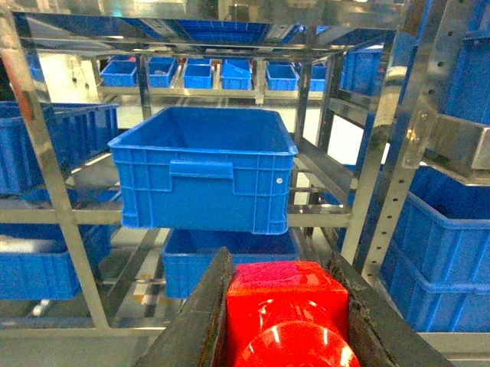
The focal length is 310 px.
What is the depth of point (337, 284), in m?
0.080
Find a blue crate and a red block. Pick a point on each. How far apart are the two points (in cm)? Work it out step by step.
Blue crate: pixel (189, 157), depth ≈ 51.2 cm
Red block: pixel (288, 309), depth ≈ 7.4 cm
Offset in the image plane ≈ 13.7 cm
Depth offset = 51.2 − 7.4 = 43.8 cm
Straight-line distance = √(offset in the image plane² + depth offset²) = √(13.7² + 43.8²) = 45.9 cm
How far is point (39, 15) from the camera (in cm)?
54.0
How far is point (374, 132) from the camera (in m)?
0.590
